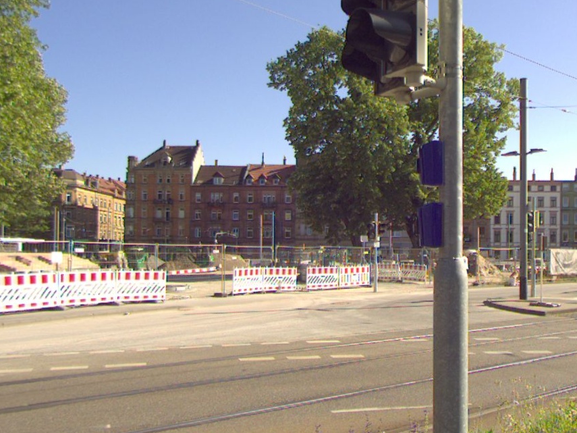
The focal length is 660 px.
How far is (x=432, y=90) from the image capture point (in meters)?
3.02

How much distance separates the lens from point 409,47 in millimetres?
2745

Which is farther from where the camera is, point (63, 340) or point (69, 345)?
point (63, 340)

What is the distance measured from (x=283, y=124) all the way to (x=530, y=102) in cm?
3589

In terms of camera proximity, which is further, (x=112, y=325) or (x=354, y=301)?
(x=354, y=301)

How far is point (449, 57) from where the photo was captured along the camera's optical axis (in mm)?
2999

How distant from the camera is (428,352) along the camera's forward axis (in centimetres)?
973

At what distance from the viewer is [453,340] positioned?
11.1 meters

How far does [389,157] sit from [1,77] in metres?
27.9

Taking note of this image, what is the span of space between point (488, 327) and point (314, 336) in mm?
3656

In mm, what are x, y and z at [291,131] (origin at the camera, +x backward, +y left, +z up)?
(-56109, -349, 6821)

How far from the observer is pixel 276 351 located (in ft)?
32.7

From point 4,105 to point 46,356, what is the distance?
25648 mm

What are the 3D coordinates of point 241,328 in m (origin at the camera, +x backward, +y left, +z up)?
(-13.19, 0.91, -2.12)

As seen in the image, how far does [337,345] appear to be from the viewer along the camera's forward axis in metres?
10.4

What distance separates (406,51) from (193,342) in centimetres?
879

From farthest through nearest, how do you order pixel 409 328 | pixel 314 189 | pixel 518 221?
pixel 314 189 > pixel 518 221 > pixel 409 328

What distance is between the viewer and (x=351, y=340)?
1104 cm

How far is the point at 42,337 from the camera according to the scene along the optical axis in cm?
1242

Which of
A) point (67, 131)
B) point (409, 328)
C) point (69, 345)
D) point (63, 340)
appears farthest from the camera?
point (67, 131)

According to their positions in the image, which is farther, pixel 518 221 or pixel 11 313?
pixel 518 221

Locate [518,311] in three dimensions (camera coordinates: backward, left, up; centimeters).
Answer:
(-1648, -592, -234)

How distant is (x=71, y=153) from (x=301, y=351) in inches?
1543
